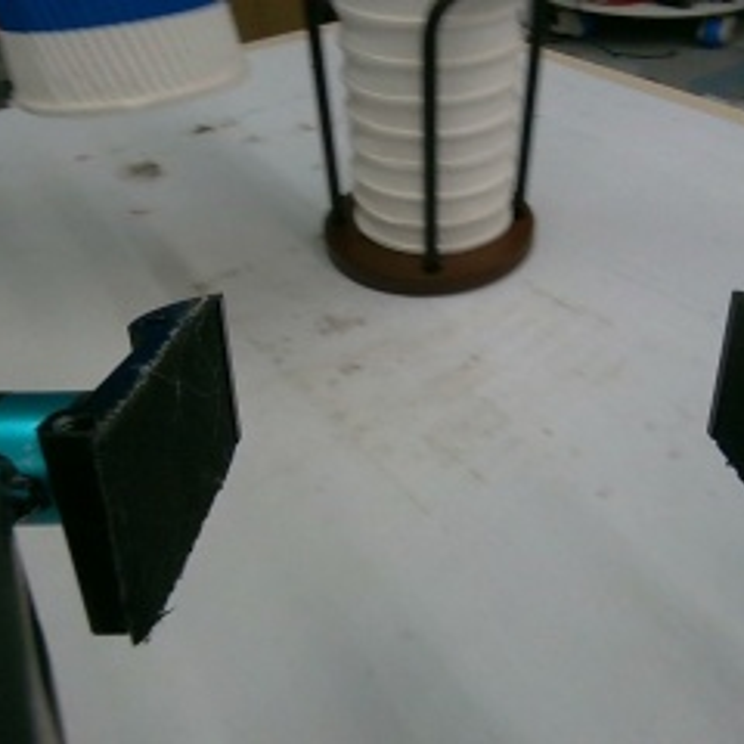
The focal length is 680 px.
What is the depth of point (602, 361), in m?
0.273
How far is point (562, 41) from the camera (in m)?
2.750
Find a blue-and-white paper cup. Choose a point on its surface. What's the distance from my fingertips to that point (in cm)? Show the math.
Where the fingertips would meet: pixel (474, 410), depth ≈ 11.2 cm
Blue-and-white paper cup: pixel (103, 54), depth ≈ 19.5 cm
Forward = object depth − fingertip depth = 19.5 − 11.2 = 8.3 cm
Right of the fingertips ≈ -10.1 cm
Down from the fingertips ≈ -9.9 cm
Straight-line distance = √(forward² + right² + down²) = √(8.3² + (-10.1)² + (-9.9)²) = 16.4 cm
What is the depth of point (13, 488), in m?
0.076
